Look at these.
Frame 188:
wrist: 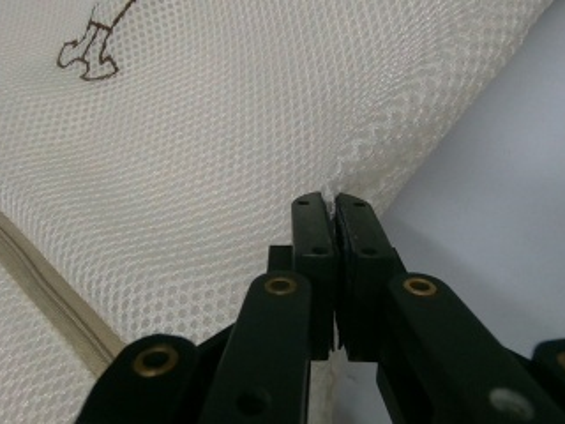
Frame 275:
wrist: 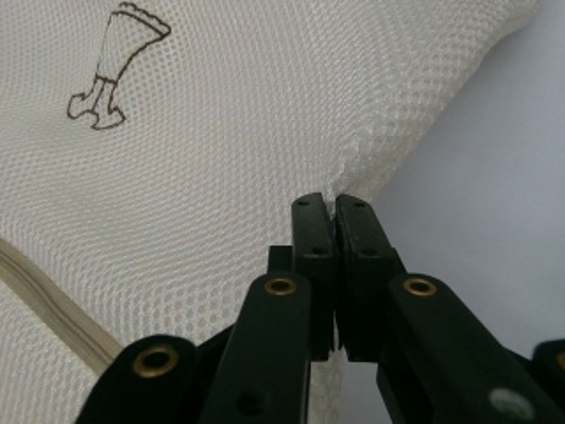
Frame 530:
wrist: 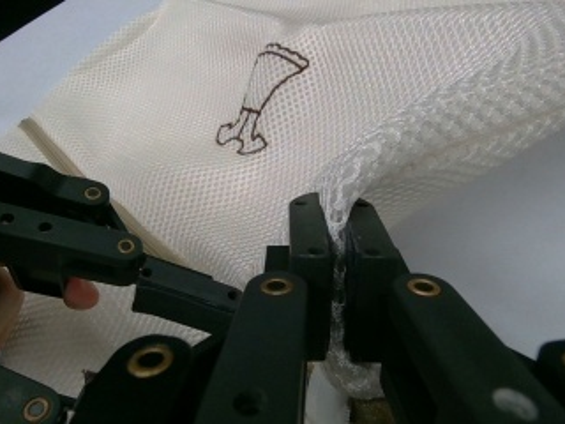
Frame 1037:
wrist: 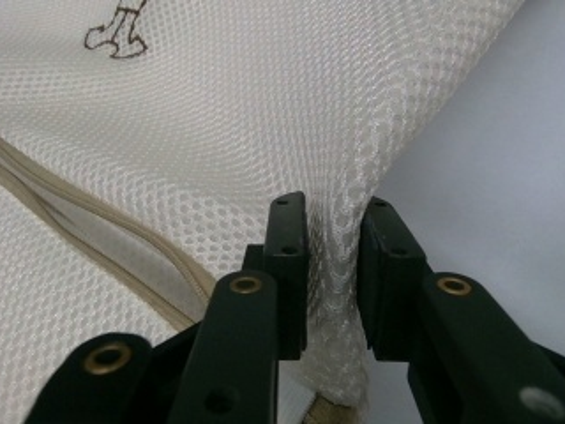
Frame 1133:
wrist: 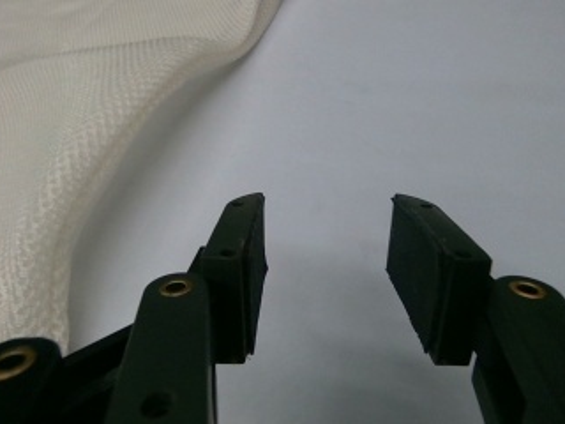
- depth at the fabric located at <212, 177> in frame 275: 17.2 centimetres.
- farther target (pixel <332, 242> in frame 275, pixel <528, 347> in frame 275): Pixel <528, 347> in frame 275.
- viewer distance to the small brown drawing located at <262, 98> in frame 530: 24.1 centimetres.
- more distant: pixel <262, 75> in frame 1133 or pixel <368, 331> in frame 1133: Pixel <262, 75> in frame 1133.
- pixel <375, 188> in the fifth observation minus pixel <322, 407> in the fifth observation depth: 5.3 centimetres.
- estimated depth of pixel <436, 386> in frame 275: 5.3 centimetres.
